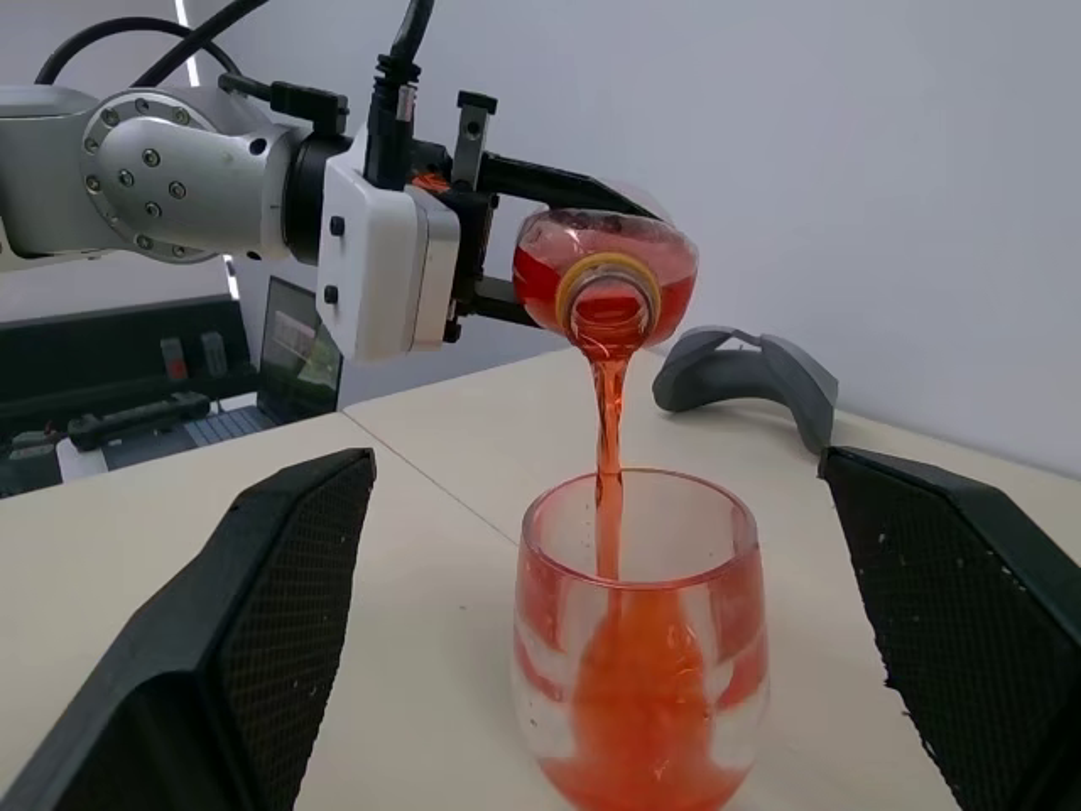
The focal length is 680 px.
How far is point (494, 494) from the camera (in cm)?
53.3
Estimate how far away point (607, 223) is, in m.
0.22
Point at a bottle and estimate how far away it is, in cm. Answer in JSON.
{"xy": [602, 277], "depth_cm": 20.5}
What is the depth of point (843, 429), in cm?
62.2
